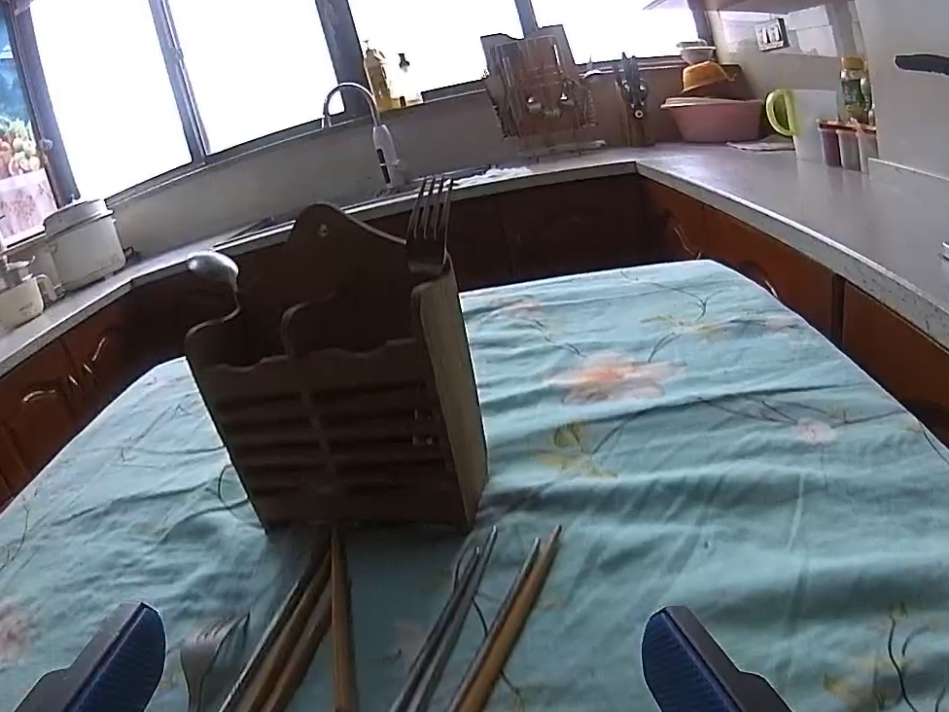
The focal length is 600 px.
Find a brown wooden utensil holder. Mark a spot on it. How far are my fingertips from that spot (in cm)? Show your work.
Where the fingertips would meet: pixel (404, 601), depth ≈ 12.9 cm
Brown wooden utensil holder: pixel (335, 381), depth ≈ 30.5 cm
Ahead = object depth − fingertip depth = 30.5 − 12.9 = 17.6 cm
Right of the fingertips ≈ -3.4 cm
Down from the fingertips ≈ -6.4 cm
Total distance = √(ahead² + right² + down²) = √(17.6² + (-3.4)² + (-6.4)²) = 19.0 cm
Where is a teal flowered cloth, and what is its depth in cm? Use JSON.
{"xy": [714, 460], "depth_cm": 32.1}
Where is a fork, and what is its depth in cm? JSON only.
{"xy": [200, 650], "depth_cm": 28.7}
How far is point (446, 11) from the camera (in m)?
1.70
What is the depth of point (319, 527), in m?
0.36
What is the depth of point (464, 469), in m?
0.33
